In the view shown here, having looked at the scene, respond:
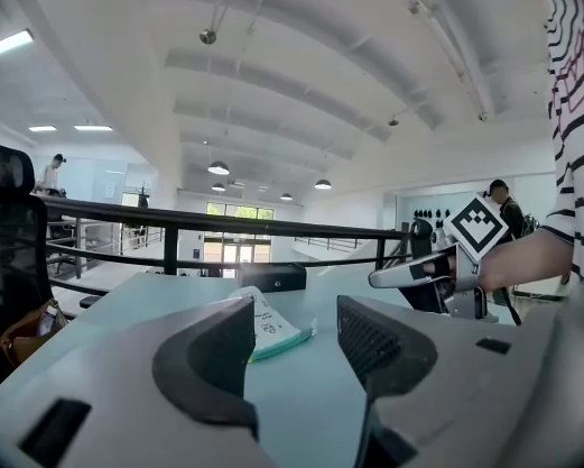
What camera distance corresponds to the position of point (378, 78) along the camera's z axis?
2.08 meters

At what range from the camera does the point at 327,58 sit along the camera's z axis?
2027mm

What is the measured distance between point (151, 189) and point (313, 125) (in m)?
4.87

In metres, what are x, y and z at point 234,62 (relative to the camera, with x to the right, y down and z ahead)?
(-1.156, -3.259, 2.243)

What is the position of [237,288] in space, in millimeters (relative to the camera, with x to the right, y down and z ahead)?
(-198, 201, 596)

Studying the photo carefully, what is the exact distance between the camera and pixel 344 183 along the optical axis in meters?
5.85

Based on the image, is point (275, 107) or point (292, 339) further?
point (275, 107)

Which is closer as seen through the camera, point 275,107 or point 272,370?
point 272,370

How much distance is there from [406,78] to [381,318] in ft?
13.55

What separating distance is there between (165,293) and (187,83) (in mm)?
4391

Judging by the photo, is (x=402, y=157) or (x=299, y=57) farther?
(x=402, y=157)

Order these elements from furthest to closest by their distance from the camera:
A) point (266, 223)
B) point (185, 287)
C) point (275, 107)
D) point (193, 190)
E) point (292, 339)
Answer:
point (193, 190), point (275, 107), point (266, 223), point (185, 287), point (292, 339)

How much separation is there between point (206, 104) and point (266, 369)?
5.02 meters

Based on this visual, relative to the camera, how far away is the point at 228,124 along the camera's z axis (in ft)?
12.61

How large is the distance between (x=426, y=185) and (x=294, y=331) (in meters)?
5.21

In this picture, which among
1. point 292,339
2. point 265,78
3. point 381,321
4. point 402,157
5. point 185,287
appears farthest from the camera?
point 402,157

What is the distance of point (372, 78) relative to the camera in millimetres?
2159

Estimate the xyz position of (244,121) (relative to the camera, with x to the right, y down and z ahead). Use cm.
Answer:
(-129.8, -297.9, 390.4)

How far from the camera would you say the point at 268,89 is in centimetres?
273.9

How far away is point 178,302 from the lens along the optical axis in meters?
0.43

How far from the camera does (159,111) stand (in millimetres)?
2662

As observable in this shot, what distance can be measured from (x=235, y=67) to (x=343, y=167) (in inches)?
182.69

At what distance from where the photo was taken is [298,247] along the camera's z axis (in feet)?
23.37
